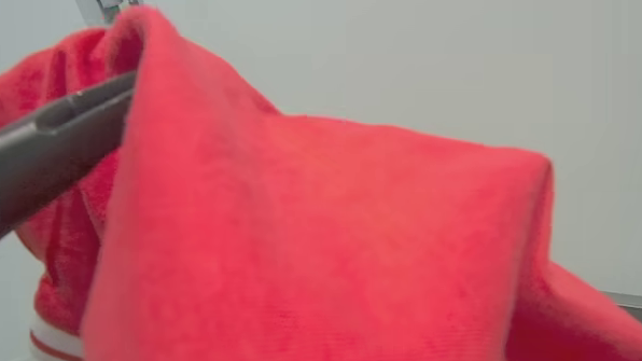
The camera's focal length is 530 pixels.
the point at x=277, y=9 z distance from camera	662 mm
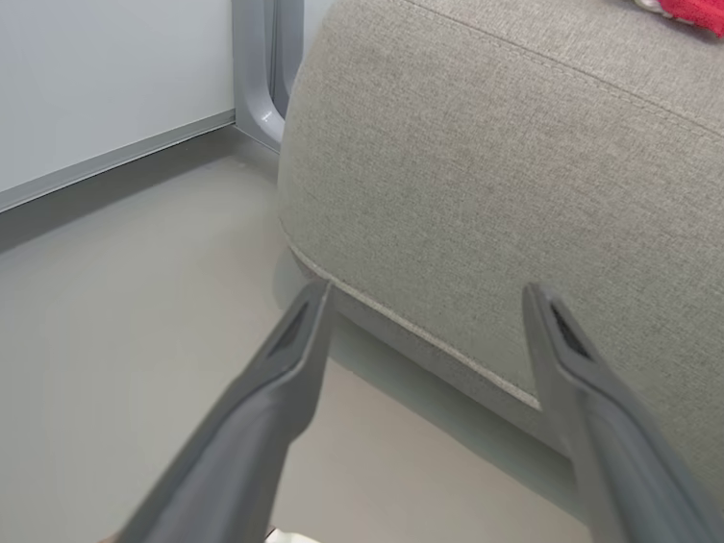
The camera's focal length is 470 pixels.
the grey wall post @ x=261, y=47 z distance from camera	565 mm
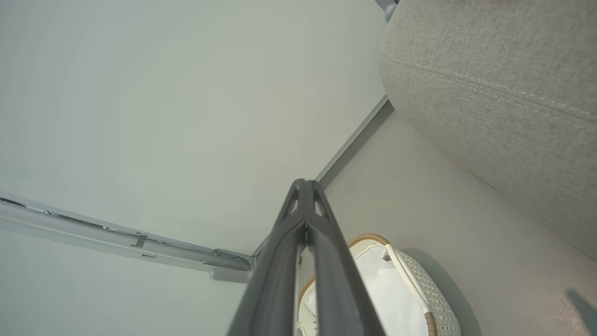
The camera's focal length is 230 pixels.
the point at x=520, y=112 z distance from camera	159 mm
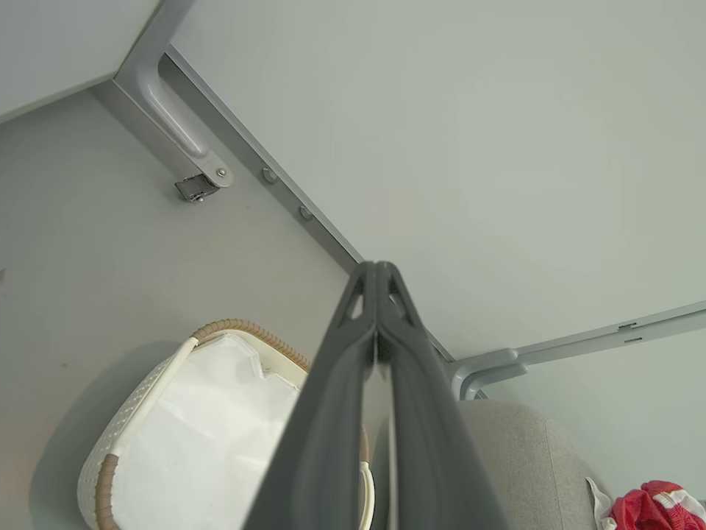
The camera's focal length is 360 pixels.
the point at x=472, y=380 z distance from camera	935 mm
